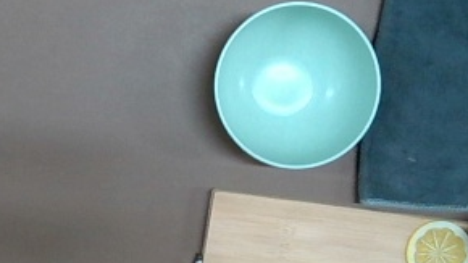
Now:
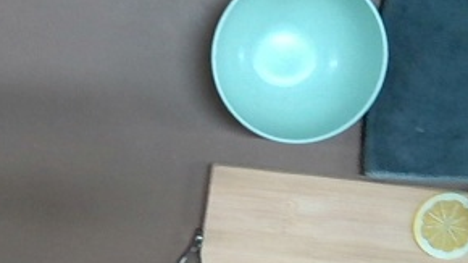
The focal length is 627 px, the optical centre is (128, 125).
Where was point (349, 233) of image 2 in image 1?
[345, 259]
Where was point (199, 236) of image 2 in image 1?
[199, 260]
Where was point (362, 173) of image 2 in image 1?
[357, 201]
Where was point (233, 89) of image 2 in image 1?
[234, 117]
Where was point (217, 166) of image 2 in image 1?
[217, 192]
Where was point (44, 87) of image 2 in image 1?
[51, 113]
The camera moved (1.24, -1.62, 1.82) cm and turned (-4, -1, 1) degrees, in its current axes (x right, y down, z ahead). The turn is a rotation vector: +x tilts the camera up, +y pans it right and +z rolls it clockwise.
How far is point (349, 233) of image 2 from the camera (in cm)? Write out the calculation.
Match in image 1: (345, 259)
Lens distortion: small
With the camera's turn undone = (345, 259) rotated by (4, 1, -1) degrees = (357, 211)
Disparity in y = 211 - 233 = -22 px
Pixels from centre = 211 - 125 = 86 px
Depth = (focal length · move down - pixels from centre · move ahead) / disparity = (627 · (-1.62) - 86 · 1.82) / (-22) = (-1015.74 - 156.52) / (-22) = -1172.26 / (-22) = 53.3 cm
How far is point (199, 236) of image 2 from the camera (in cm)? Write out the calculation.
Match in image 1: (199, 260)
Lens distortion: small
With the camera's turn undone = (199, 260) rotated by (4, 1, -1) degrees = (211, 214)
Disparity in y = 214 - 236 = -22 px
Pixels from centre = 214 - 125 = 89 px
Depth = (focal length · move down - pixels from centre · move ahead) / disparity = (627 · (-1.62) - 89 · 1.82) / (-22) = (-1015.74 - 161.98) / (-22) = -1177.72 / (-22) = 53.5 cm
